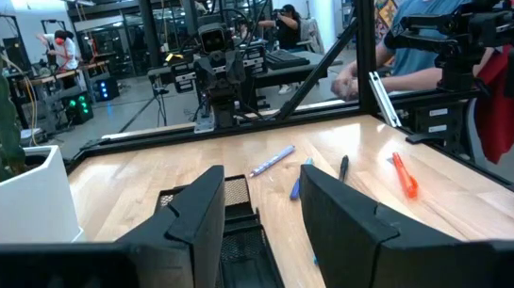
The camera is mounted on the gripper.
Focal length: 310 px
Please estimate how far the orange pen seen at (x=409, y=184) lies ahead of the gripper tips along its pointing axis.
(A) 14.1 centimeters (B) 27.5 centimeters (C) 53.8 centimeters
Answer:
(B)
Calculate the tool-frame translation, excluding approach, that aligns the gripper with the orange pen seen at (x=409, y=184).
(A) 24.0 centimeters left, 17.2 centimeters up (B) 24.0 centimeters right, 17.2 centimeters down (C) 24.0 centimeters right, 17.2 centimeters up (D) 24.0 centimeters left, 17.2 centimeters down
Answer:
(B)
